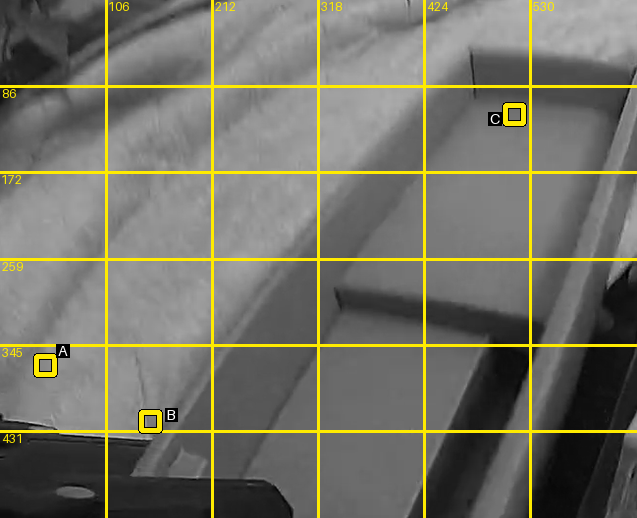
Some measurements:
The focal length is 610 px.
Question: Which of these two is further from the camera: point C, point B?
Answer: point C

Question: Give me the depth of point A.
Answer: around 8.5 inches

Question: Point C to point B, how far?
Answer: around 7.3 inches

